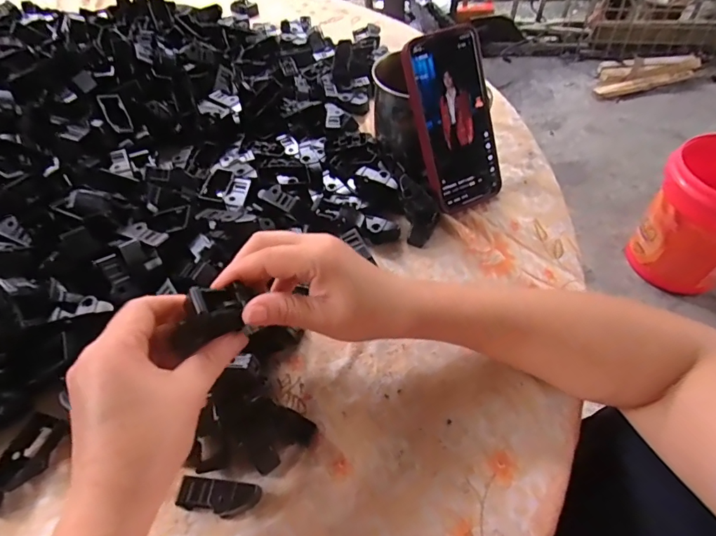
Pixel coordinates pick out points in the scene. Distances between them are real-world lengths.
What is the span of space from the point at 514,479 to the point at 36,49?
0.61 metres

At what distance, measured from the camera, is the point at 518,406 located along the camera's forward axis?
326mm

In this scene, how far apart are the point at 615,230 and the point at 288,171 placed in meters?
1.18

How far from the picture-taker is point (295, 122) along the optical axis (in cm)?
49.9

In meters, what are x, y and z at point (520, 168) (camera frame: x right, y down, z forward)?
(0.174, -0.107, 0.475)

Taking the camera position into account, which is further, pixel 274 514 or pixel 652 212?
pixel 652 212

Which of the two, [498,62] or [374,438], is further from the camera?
[498,62]

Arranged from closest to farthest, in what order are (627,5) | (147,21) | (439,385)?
1. (439,385)
2. (147,21)
3. (627,5)

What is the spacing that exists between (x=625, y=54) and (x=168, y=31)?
1547 millimetres

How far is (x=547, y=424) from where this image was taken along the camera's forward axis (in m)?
0.32

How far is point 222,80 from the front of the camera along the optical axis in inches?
19.86

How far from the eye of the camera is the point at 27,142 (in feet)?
1.41

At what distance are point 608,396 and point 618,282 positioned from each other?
110.0cm

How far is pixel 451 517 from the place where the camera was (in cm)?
28.3

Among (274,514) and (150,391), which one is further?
(274,514)

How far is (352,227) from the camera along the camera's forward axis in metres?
0.40

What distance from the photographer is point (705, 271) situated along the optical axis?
111.0 cm

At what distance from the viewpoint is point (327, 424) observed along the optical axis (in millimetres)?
314

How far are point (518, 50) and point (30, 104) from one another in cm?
170.1

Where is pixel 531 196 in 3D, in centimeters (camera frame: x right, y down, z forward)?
(17.7, -7.3, 45.0)

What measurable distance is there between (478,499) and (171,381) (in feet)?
0.68

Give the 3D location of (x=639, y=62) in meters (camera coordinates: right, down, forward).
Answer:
(0.925, -0.678, 1.456)

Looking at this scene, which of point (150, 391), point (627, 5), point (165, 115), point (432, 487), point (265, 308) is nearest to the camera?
point (150, 391)
